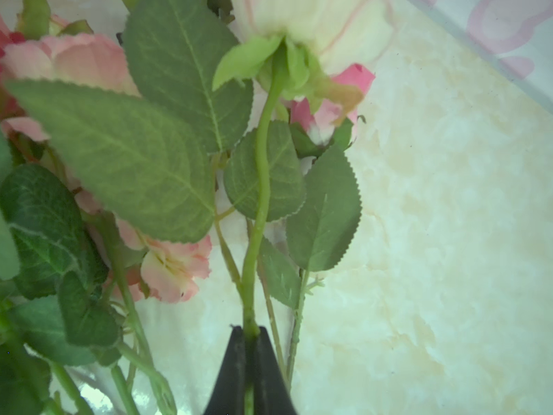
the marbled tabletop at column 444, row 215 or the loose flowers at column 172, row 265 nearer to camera loose flowers
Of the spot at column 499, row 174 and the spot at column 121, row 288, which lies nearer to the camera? spot at column 121, row 288
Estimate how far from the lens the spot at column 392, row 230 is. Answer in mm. 194
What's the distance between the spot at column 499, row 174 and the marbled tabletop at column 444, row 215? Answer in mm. 68
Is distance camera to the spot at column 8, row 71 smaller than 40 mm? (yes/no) No.
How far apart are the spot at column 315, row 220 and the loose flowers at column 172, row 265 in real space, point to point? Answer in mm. 85
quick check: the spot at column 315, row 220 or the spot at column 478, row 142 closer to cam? spot at column 315, row 220
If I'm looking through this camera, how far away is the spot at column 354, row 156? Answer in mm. 188
